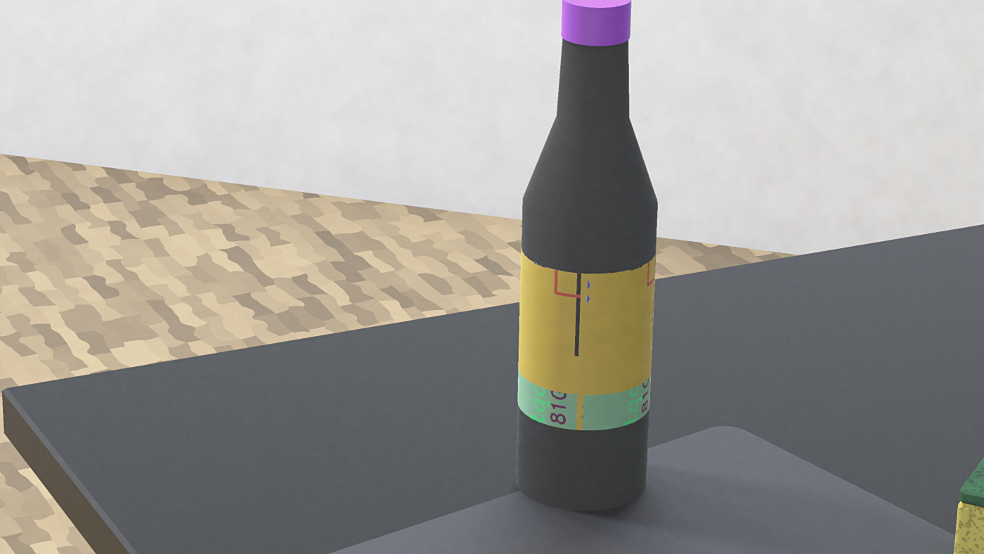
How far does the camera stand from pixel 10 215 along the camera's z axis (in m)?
4.01

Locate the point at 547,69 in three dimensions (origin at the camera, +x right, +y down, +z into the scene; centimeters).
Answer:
(7.7, -28.7, 394.1)

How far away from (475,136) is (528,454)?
2.74m

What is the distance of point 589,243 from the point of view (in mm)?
1233

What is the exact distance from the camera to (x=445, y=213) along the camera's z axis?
405.2cm

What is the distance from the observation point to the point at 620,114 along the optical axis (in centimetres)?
123.2

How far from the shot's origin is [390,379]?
1421 millimetres

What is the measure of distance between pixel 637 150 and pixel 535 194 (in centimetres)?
4.8

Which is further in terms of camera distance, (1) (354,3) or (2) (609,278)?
(1) (354,3)

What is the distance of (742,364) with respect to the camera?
1447 mm

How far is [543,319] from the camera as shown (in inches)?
49.40

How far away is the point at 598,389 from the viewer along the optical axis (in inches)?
49.59

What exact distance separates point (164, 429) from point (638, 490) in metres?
0.23

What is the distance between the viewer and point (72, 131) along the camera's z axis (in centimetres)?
420.5

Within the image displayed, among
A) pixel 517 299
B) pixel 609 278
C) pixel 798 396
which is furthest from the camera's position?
pixel 517 299

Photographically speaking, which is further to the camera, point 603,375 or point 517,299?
point 517,299

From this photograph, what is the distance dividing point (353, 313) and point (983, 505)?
8.258 feet

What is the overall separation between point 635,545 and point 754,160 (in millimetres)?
2676

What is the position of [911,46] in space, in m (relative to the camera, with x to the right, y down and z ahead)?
(0.557, -0.306, 3.772)

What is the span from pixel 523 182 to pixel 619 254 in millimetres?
2777

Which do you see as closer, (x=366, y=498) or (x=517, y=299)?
(x=366, y=498)

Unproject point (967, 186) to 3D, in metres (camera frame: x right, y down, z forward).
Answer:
(0.639, -0.121, 3.816)

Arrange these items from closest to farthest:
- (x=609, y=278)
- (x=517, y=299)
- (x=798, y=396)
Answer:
(x=609, y=278), (x=798, y=396), (x=517, y=299)
